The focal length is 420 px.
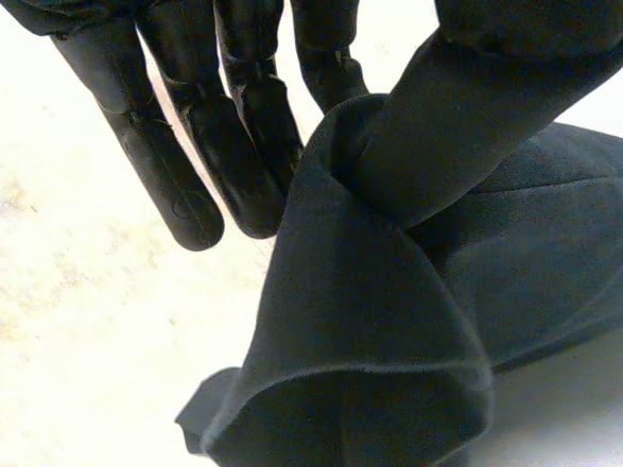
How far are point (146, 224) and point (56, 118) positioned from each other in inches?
8.32

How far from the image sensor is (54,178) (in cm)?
64.3

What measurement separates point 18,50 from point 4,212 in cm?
24.8

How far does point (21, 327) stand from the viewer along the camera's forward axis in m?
0.624

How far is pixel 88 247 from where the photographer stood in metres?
0.659

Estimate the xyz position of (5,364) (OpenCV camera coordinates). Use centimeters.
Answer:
(-46.2, 19.8, 61.6)

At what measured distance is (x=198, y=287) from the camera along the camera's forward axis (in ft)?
2.369

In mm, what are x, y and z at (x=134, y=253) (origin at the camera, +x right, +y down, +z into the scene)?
(-293, 33, 684)

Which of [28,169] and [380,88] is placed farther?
[380,88]

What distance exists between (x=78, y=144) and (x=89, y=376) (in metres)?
0.371

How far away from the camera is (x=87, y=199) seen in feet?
2.164

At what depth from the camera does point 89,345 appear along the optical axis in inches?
25.88

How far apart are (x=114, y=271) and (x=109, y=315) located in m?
0.073

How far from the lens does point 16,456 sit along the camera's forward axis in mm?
620

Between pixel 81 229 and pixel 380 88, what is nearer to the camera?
pixel 81 229

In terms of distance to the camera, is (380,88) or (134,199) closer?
(134,199)

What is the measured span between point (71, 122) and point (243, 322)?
433mm

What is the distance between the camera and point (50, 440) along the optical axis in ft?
2.088

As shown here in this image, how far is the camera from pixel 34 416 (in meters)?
0.629

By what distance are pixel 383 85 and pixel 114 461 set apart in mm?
849

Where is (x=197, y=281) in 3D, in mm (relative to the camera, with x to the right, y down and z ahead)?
(-198, 84, 721)
